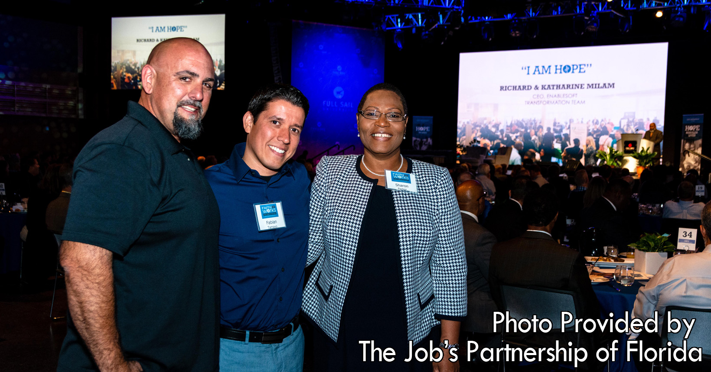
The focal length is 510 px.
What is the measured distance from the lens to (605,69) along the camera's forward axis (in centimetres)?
1365

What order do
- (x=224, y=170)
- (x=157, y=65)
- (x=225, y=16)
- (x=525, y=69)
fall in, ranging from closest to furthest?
(x=157, y=65)
(x=224, y=170)
(x=225, y=16)
(x=525, y=69)

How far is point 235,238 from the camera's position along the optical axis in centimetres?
172

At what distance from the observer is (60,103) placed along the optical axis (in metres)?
14.5

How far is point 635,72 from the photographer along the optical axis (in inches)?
531

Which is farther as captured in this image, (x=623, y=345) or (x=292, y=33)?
(x=292, y=33)

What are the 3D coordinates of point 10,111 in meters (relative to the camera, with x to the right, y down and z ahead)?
(-9.25, -1.99, 13.54)

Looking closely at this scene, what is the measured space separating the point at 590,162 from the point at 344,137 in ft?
22.6

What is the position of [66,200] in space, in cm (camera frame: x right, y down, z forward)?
(-272, 13, 476)

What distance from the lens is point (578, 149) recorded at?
14164mm

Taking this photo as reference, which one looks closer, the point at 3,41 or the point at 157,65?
the point at 157,65

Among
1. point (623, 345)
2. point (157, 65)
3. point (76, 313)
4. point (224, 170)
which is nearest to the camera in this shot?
point (76, 313)

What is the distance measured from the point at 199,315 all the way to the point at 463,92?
15.0 m

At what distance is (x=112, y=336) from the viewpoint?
122 cm

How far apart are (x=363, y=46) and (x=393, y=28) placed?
97 centimetres

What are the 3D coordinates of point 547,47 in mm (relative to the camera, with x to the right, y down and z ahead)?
(5366, -3859, 14109)

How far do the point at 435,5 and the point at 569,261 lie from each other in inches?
436

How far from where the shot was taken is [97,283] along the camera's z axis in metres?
1.19

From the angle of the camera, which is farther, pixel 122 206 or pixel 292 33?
pixel 292 33

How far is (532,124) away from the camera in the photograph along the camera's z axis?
573 inches

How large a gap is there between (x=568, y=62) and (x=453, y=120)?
12.6ft

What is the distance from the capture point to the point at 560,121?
14195 millimetres

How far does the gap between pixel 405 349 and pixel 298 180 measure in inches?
30.0
